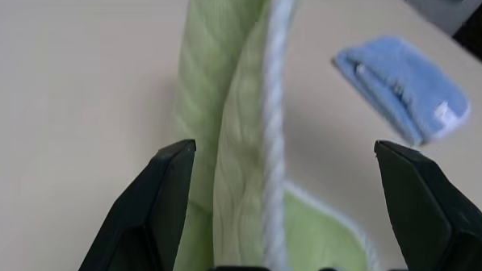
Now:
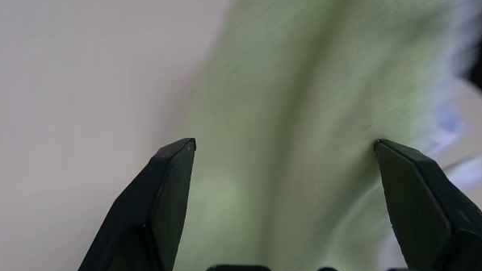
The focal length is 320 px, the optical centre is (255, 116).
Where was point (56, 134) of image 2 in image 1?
[59, 123]
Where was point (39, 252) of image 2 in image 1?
[40, 228]
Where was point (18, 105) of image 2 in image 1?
[25, 96]
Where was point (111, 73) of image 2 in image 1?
[111, 66]
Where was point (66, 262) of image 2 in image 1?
[64, 237]
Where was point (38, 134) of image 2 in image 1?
[42, 123]
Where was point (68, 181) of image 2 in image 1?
[68, 166]
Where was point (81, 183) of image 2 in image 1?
[80, 167]
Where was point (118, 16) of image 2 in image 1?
[120, 12]
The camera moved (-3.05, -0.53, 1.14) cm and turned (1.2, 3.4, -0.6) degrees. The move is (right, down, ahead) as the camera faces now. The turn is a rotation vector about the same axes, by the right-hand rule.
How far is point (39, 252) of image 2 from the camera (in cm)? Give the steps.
Match in image 1: (40, 228)
Lens distortion: small
Without the rotation = (40, 228) rotated by (-1.2, -3.4, 0.6) degrees = (8, 238)
Disparity in x = 8 − 39 = -31 px
Pixels from centre = 8 − 255 = -247 px
Depth = (focal length × move right − pixels from centre × move ahead) / disparity = (320 × (-3.05) − (-247) × 1.14) / (-31) = (-976 − (-281.58)) / (-31) = -694.42 / (-31) = 22.4 cm
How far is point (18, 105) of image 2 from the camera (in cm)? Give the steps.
Match in image 1: (25, 96)
Lens distortion: small
Without the rotation = (25, 96) rotated by (-1.2, -3.4, 0.6) degrees = (-5, 99)
Disparity in x = -5 − 18 = -23 px
Pixels from centre = -5 − 255 = -260 px
Depth = (focal length × move right − pixels from centre × move ahead) / disparity = (320 × (-3.05) − (-260) × 1.14) / (-23) = (-976 − (-296.4)) / (-23) = -679.6 / (-23) = 29.5 cm
